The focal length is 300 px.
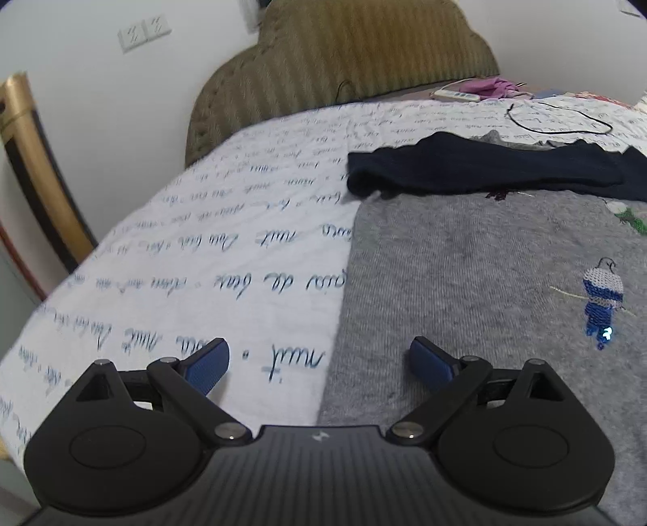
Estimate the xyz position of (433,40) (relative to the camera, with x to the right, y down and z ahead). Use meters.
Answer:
(0.608, -1.229, 1.197)

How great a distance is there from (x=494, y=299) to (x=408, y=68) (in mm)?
1480

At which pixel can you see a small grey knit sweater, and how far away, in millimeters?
[477, 283], 167 millimeters

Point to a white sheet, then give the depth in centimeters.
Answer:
(201,242), 30.5 centimeters

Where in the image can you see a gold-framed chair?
(32, 170)

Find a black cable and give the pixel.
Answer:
(566, 132)

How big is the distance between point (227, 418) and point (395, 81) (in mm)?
1501

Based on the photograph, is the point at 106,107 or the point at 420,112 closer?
the point at 420,112

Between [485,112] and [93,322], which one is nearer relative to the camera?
[93,322]

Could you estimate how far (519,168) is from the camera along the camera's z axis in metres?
0.255

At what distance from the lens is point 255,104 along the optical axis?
93.1 cm

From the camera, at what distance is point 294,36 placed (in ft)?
2.878

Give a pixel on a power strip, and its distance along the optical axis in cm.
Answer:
(457, 94), 86.4 cm

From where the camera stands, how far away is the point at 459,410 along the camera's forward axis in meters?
0.065

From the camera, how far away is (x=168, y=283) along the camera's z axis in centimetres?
25.7

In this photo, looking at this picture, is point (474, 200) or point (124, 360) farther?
point (474, 200)

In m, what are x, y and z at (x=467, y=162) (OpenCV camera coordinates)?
(0.153, -0.110, 0.274)

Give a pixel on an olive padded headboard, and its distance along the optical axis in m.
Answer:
(344, 60), 1.021 m

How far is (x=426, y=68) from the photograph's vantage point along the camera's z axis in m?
1.255

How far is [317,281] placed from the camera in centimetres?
21.7

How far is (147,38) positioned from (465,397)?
116.5 cm

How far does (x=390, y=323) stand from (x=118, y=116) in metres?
1.027

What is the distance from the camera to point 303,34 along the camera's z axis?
2.904ft
